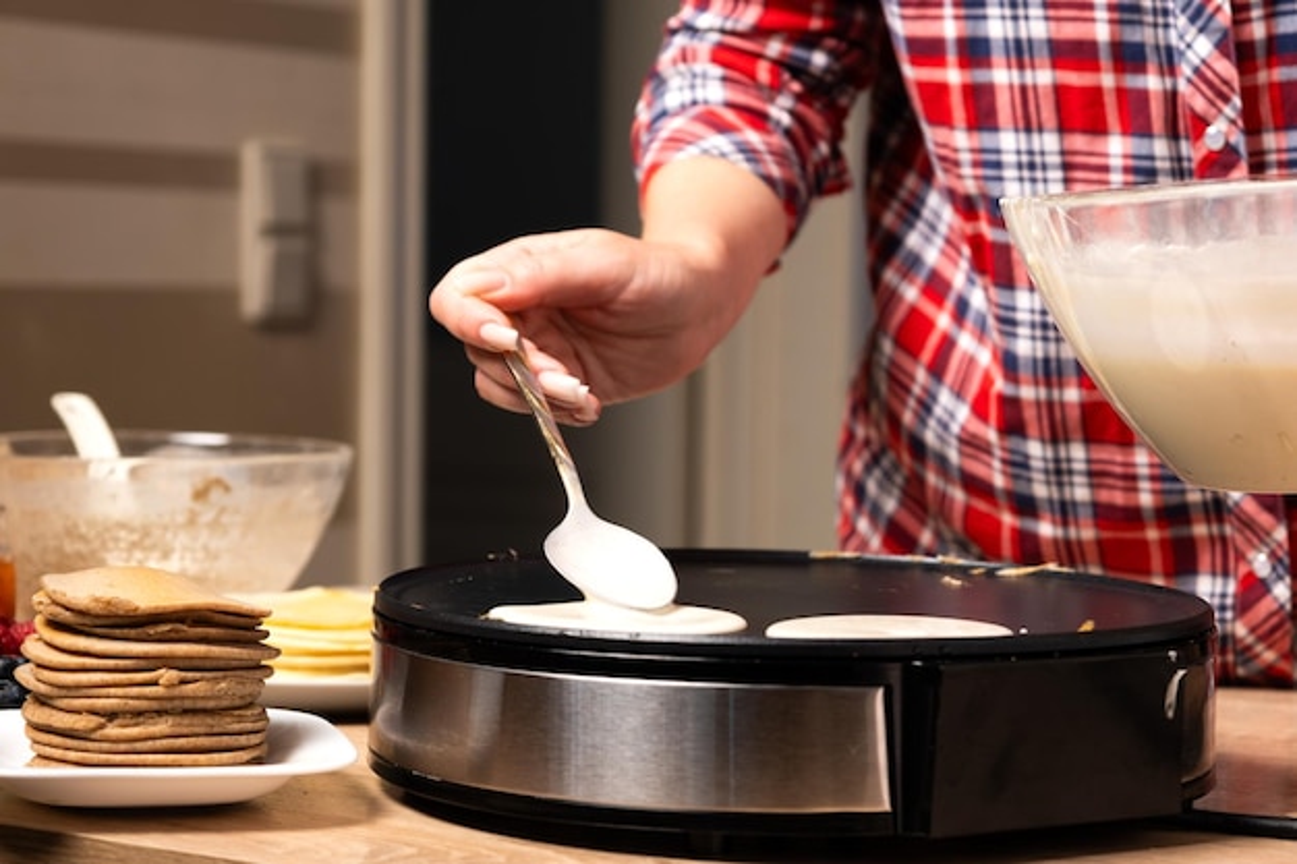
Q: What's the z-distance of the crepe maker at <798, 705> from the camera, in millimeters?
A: approx. 1171 mm
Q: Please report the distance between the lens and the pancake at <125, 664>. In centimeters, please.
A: approx. 122.2 cm
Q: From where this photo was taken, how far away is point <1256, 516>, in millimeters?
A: approx. 1675 mm
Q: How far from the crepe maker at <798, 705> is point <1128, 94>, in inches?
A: approx. 23.4 in
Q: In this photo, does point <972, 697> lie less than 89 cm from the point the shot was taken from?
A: no
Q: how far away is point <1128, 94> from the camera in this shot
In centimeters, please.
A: approx. 166.0 cm
